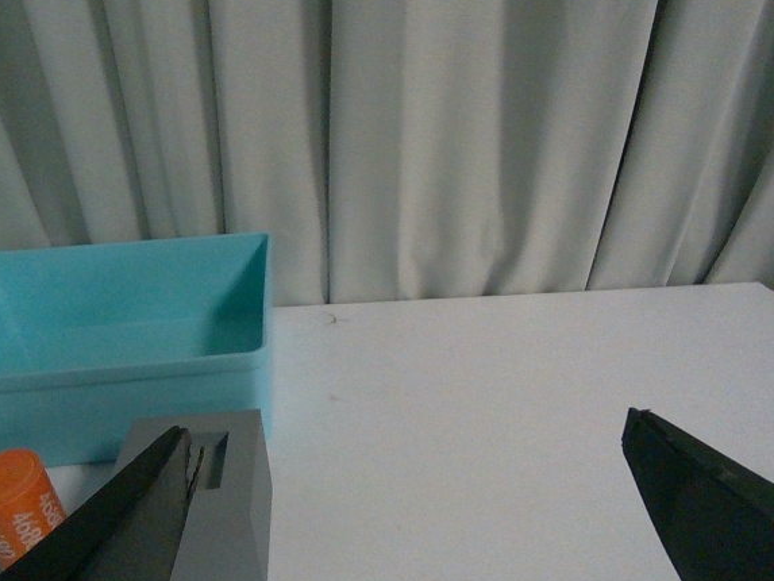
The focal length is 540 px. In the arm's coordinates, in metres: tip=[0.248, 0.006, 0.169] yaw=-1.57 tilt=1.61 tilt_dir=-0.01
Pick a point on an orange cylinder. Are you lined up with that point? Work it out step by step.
Orange cylinder: at (7, 493)
Where the gripper would land if it went straight down: below the image
Offset right in the image ≈ -0.217 m
Offset up in the image ≈ 0.157 m
Image right, in the arm's axes = (cos(yaw), sin(yaw)) = (cos(-1.57), sin(-1.57)) = (0.001, -1.000)
Image up, in the arm's axes = (-sin(yaw), cos(yaw)) = (1.000, 0.001)
Move = offset right × image right + offset up × image up = -0.217 × (0.001, -1.000) + 0.157 × (1.000, 0.001) = (0.157, 0.217) m
Goal = tip + move = (0.248, 0.006) + (0.157, 0.217) = (0.405, 0.223) m
Length of the move = √(0.157² + 0.217²) = 0.268 m
Lined up (within 0.02 m)? 0.268 ≥ 0.02, so no
